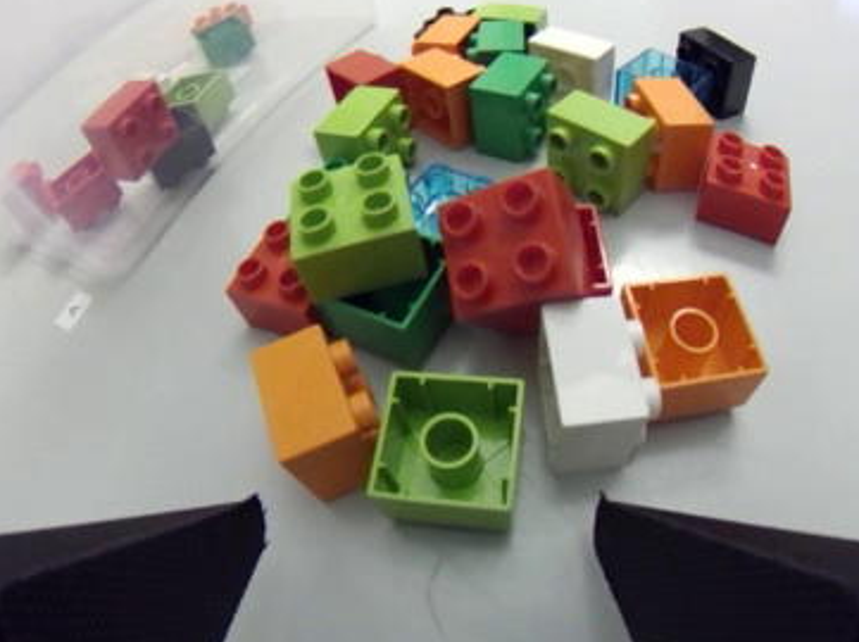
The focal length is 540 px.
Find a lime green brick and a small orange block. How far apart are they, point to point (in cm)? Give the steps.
Lime green brick: pixel (446, 445), depth ≈ 12.9 cm
Small orange block: pixel (315, 391), depth ≈ 11.9 cm
Difference across the image ≈ 3.3 cm
Depth difference = 12.9 - 11.9 = 1.0 cm
Distance = √(difference across the image² + depth difference²) = √(3.3² + 1.0²) = 3.4 cm
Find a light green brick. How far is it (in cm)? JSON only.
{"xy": [367, 124], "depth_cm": 16.9}
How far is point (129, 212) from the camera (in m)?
0.185
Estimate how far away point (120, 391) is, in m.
0.168
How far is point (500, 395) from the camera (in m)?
0.126
